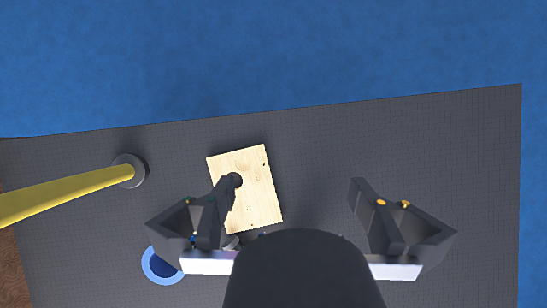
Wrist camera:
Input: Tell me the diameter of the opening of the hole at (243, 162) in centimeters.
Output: approx. 4 cm
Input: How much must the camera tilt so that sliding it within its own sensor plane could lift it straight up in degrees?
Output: approx. 84°
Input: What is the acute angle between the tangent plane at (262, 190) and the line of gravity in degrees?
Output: approx. 90°
